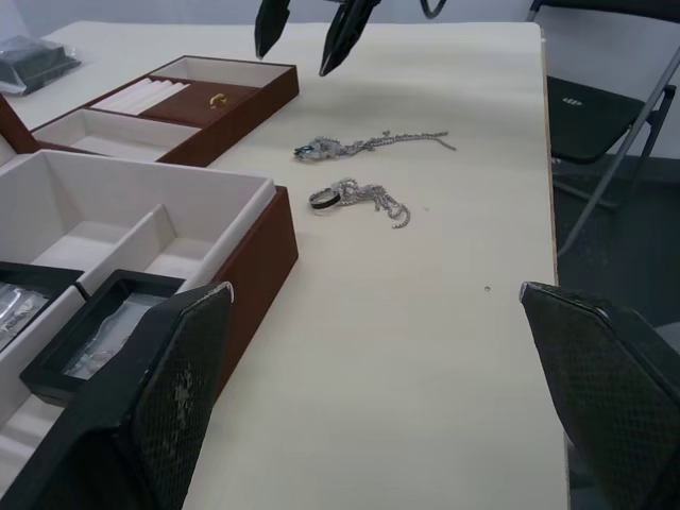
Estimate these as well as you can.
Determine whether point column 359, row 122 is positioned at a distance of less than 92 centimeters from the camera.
Yep.

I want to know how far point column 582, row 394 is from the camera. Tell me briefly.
Roughly 7.6 centimeters from the viewpoint.

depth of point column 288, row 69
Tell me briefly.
43.1 centimeters.

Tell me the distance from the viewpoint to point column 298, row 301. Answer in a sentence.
I'd say 22.9 centimeters.

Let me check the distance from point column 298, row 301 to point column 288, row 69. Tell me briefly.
Roughly 29.7 centimeters.

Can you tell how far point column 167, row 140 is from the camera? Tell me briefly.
36.5 centimeters.

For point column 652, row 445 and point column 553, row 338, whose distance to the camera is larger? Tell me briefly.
Looks like point column 553, row 338.

